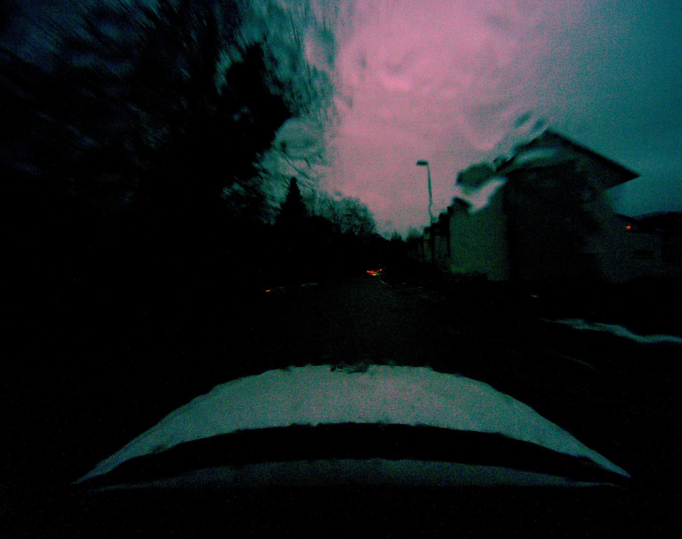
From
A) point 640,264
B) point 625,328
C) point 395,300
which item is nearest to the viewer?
point 625,328

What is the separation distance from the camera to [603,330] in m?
5.38

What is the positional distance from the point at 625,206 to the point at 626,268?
4.06 metres

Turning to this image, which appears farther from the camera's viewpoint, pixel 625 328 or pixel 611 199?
pixel 611 199

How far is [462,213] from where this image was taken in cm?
1839

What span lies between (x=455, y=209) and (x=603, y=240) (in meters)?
9.62

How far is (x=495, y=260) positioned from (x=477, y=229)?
249 cm

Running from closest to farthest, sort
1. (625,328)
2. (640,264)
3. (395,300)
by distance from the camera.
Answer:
(625,328) → (395,300) → (640,264)

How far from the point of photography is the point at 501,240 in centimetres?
1794

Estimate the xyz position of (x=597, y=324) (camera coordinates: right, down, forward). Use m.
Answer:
(5.53, 1.24, 5.61)

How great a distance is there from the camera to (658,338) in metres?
4.58

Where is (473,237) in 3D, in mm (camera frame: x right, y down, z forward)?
(9124, -2162, 18188)

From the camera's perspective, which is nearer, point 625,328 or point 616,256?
point 625,328

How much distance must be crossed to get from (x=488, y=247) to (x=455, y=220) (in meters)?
3.10

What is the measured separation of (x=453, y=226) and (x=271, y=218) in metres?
12.6

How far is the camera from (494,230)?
710 inches

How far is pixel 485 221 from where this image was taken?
59.5 feet

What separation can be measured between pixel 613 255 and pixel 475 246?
8491mm

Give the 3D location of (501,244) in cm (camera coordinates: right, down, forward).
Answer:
(1091, -164, 1790)

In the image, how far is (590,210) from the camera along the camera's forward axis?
17148 millimetres

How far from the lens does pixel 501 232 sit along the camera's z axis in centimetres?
1794

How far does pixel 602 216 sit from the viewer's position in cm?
1700

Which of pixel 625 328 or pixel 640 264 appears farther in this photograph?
pixel 640 264
